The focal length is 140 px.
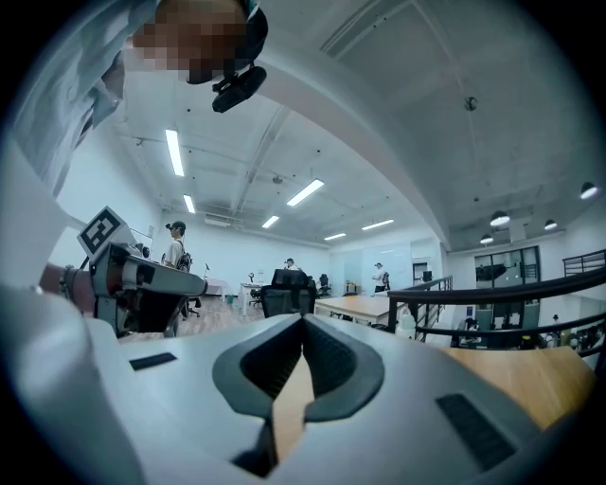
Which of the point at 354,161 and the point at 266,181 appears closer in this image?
the point at 354,161

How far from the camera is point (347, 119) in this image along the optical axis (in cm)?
80.7

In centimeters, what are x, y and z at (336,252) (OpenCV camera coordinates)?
(139.3, 47.4, 639.4)

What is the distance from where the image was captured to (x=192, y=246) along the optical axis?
411.8cm

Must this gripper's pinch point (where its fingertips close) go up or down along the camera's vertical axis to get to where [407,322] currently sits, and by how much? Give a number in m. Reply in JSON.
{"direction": "down", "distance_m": 0.292}

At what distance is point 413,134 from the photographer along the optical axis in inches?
67.07

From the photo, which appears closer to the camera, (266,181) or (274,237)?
(266,181)

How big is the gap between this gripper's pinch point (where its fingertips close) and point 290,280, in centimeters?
118.1

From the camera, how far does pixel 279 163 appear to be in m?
3.04

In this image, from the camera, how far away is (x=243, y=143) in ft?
7.50

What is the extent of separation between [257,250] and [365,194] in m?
4.32

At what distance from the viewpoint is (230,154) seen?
8.198 feet

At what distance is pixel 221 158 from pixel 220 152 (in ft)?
0.55

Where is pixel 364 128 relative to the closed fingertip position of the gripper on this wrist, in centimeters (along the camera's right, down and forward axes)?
(44.7, -92.0, 75.9)

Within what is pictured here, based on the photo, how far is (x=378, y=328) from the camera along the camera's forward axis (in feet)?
2.20

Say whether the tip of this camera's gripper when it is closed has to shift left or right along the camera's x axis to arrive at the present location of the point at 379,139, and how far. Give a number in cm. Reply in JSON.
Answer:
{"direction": "right", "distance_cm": 62.0}

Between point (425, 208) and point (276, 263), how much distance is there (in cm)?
497.1

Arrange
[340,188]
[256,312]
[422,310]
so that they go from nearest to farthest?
[422,310] < [256,312] < [340,188]

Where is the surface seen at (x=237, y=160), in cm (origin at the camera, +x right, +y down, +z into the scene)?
(-148.7, -176.0, 263.9)

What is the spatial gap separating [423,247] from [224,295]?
23.333 ft

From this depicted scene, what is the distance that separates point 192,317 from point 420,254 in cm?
680.6

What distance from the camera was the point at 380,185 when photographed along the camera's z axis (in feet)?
12.04

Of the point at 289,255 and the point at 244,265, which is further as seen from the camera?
the point at 289,255

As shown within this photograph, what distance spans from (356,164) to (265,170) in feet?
7.06

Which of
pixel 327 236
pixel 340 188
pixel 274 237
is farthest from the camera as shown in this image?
pixel 327 236

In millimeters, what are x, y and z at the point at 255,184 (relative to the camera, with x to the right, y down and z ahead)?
(-1408, -1600, 3634)

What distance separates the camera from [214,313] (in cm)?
276.1
